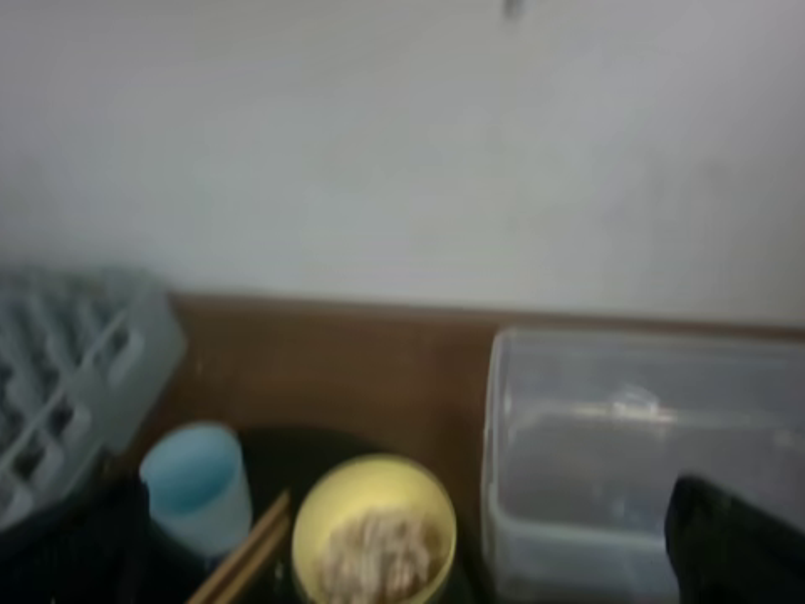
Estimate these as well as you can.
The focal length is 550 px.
Tell me how much farther the gripper must advance to line up with the yellow bowl at [378, 480].
27.0 centimeters

Does reaching the yellow bowl at [378, 480] mean moving the hand left or right?
left

